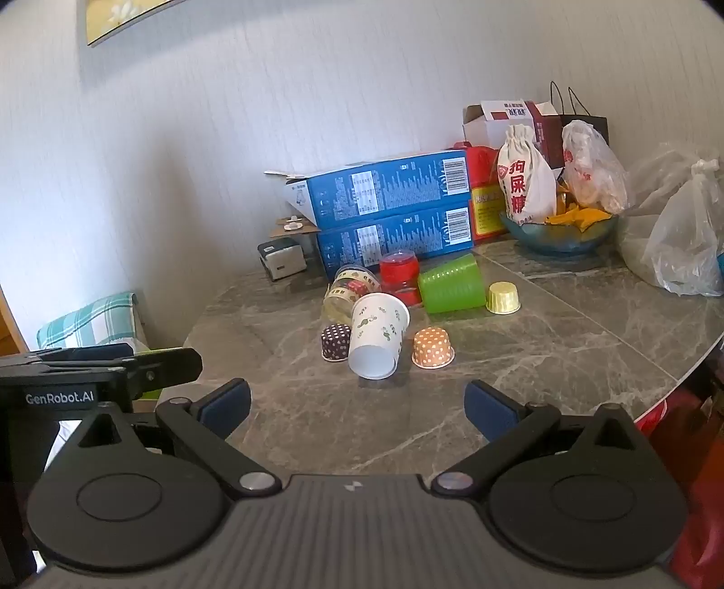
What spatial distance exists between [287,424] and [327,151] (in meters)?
0.70

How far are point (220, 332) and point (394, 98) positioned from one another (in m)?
0.72

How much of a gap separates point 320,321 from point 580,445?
1.573 feet

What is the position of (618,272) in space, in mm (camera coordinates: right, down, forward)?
(435, -55, 442)

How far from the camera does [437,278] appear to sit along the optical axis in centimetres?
44.2

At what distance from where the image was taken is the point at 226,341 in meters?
0.53

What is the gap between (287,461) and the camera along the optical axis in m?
0.28

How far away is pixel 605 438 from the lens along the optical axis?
69 mm

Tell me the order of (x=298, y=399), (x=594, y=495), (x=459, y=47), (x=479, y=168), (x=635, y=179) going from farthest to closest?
1. (x=459, y=47)
2. (x=479, y=168)
3. (x=635, y=179)
4. (x=298, y=399)
5. (x=594, y=495)

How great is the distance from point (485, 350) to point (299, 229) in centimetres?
43.9

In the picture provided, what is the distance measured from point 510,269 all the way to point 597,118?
25.55 inches

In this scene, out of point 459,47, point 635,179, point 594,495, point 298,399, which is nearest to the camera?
point 594,495

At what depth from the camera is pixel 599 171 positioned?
0.43 meters

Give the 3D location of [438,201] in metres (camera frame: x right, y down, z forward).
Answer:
(0.155, -0.201, 0.628)

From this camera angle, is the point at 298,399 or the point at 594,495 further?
the point at 298,399

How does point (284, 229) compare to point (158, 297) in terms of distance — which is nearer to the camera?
point (284, 229)

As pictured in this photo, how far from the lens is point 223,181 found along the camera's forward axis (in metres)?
0.79

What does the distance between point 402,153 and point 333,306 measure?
1.871 ft

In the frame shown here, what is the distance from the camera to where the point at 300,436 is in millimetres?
312

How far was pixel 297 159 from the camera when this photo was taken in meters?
0.80

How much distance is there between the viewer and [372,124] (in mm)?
795

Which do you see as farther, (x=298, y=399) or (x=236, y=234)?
(x=236, y=234)

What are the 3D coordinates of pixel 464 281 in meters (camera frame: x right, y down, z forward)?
(0.138, -0.030, 0.426)
